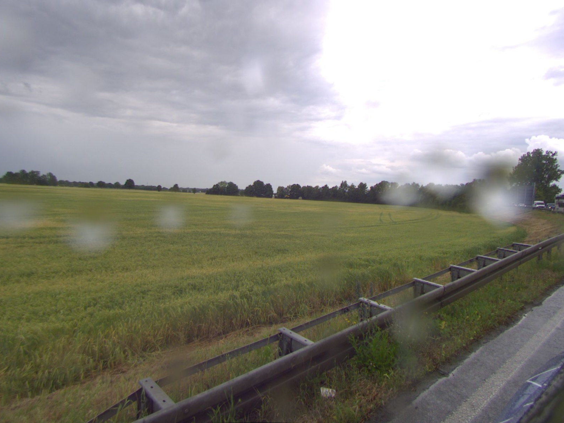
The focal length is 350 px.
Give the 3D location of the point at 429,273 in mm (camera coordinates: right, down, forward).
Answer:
(5067, 2045, 12539)

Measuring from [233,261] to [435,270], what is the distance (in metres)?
7.54

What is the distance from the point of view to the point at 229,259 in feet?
43.5

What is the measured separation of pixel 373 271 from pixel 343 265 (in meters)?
0.95

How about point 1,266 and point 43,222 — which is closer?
point 1,266

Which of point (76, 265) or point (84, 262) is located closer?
point (76, 265)

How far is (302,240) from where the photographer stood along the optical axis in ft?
67.0

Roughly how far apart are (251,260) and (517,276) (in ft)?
26.3

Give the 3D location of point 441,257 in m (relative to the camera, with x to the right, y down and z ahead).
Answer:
(6.71, 1.86, 15.35)

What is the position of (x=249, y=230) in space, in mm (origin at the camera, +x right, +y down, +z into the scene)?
(-2341, 1307, 24860)

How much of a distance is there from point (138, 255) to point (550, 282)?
1193 centimetres

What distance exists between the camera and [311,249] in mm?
17215

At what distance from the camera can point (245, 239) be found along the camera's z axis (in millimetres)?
19694

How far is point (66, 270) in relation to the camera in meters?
9.50

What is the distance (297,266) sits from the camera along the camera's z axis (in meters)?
11.5

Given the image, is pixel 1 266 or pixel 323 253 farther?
pixel 323 253

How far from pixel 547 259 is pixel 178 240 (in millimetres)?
14164

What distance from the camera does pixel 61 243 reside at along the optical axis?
14150mm

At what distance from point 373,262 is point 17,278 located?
11.4m

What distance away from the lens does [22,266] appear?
9.47 meters

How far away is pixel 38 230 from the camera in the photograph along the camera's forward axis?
17.5 m

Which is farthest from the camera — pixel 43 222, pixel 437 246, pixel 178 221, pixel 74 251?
pixel 178 221

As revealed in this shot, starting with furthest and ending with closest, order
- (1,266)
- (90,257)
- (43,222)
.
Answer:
(43,222)
(90,257)
(1,266)
